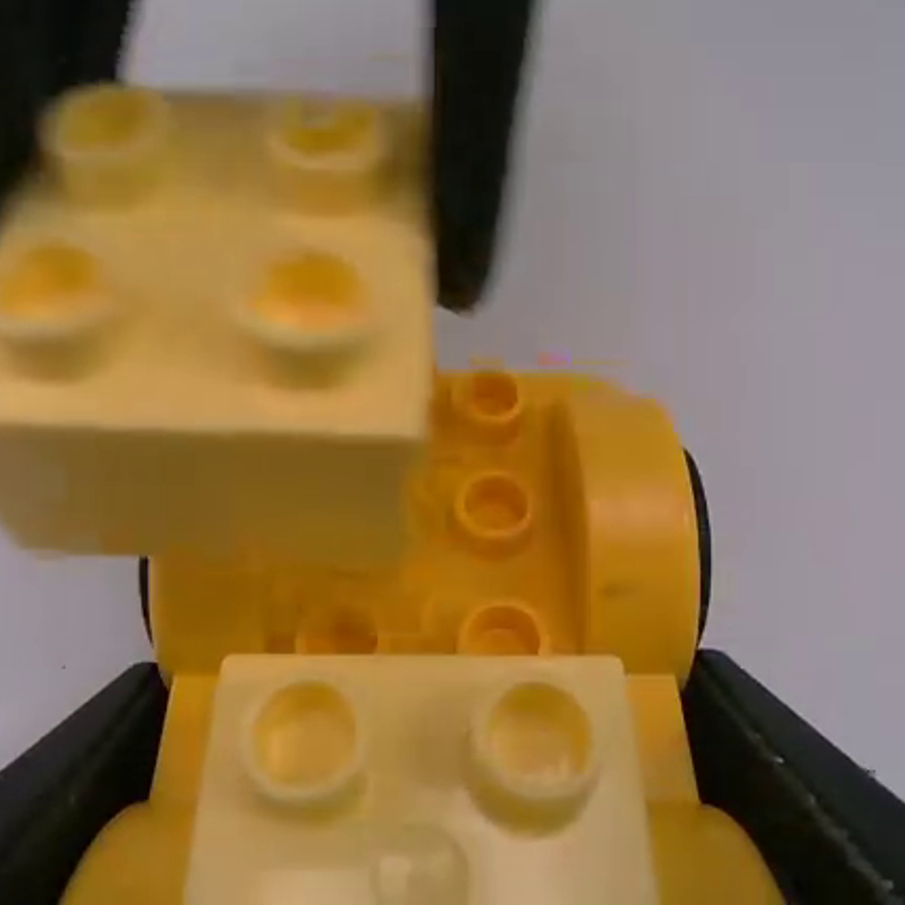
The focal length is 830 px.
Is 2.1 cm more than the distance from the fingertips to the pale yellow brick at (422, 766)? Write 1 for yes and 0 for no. 0
